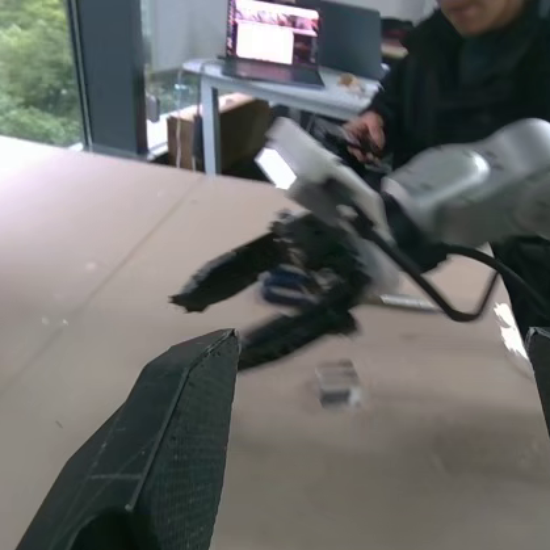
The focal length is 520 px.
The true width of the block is 3.0 centimeters.
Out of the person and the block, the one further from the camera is the person.
